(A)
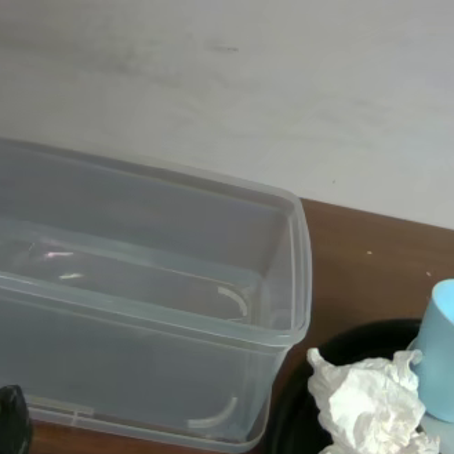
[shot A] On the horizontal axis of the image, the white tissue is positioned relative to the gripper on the right.
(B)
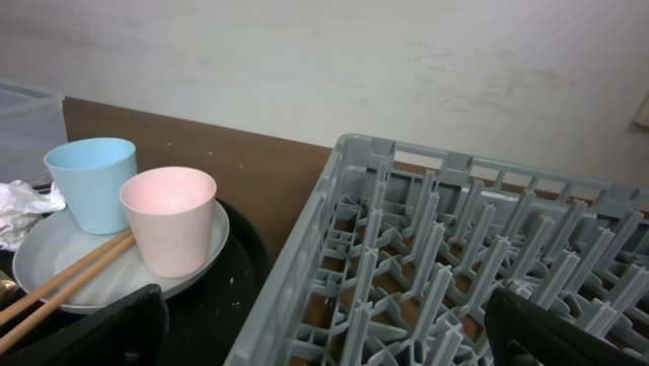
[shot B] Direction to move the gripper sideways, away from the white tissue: right.
